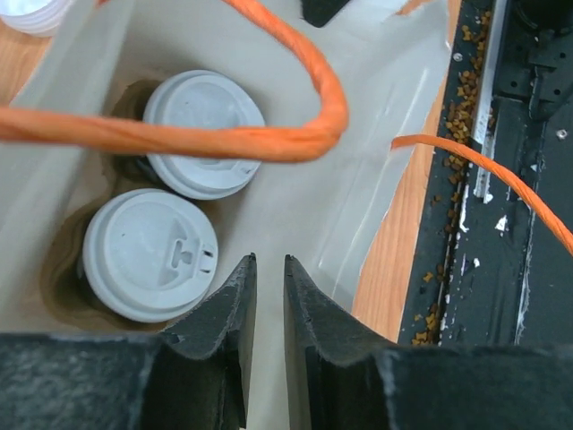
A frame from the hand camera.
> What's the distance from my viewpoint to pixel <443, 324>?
34.7 cm
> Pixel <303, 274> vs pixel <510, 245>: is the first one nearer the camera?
Yes
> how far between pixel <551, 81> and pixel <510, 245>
16.8 cm
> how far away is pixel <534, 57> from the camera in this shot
38.8 cm
